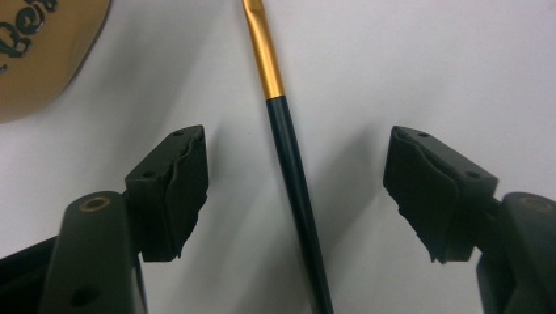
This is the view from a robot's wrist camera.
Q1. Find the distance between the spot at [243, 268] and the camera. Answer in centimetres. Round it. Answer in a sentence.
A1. Along the camera's viewing axis, the spot at [243, 268] is 11 centimetres out.

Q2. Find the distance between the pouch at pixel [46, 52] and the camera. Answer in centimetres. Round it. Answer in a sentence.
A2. Along the camera's viewing axis, the pouch at pixel [46, 52] is 8 centimetres out.

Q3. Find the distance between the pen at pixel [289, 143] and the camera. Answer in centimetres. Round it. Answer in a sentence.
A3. Along the camera's viewing axis, the pen at pixel [289, 143] is 10 centimetres out.

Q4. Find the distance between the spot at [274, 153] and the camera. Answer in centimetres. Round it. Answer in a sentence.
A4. Along the camera's viewing axis, the spot at [274, 153] is 11 centimetres out.

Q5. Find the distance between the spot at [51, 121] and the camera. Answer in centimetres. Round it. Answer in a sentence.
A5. Along the camera's viewing axis, the spot at [51, 121] is 10 centimetres out.

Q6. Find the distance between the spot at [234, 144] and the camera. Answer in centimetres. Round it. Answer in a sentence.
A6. Along the camera's viewing axis, the spot at [234, 144] is 11 centimetres out.

